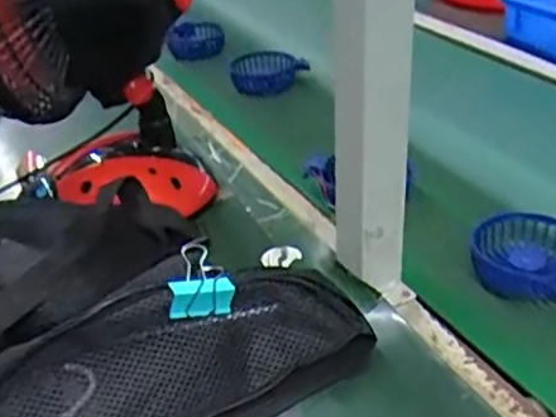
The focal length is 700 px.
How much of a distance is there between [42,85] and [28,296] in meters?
0.193

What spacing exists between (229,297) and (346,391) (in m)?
0.102

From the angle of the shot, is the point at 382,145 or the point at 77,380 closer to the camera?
the point at 77,380

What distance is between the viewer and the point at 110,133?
0.698m

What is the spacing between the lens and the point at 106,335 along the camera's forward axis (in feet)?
1.421

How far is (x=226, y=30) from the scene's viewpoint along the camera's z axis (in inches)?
41.60

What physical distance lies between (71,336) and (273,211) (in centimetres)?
27.1

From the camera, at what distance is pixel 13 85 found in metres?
0.577

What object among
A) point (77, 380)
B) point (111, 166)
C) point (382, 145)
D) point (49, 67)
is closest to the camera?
point (77, 380)

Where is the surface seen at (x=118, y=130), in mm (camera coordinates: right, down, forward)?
(-158, -77, 695)

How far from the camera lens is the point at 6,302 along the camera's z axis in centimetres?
50.4

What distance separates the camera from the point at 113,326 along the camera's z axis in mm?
434

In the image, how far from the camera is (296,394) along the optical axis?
18.40 inches

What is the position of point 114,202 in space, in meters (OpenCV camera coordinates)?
(-0.136, -0.005, 0.585)

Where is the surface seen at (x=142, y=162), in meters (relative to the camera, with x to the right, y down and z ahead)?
(-0.124, -0.042, 0.640)

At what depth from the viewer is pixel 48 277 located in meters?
0.519

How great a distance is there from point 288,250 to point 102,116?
22.1cm

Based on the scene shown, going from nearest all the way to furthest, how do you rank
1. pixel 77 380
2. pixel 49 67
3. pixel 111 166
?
1. pixel 77 380
2. pixel 49 67
3. pixel 111 166

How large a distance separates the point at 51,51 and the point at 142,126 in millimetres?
151

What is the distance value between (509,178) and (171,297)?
38.3cm

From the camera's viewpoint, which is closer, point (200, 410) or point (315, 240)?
point (200, 410)

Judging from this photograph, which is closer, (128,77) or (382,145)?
(382,145)

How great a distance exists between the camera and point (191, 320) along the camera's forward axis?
1.486 ft
